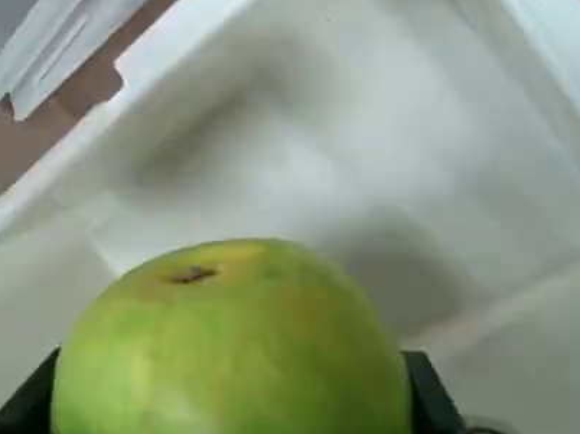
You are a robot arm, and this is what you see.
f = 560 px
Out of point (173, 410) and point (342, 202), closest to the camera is point (173, 410).
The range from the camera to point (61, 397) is 11.6 cm.
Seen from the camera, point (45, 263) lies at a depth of 24.4 cm.
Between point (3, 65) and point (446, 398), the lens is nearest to point (446, 398).
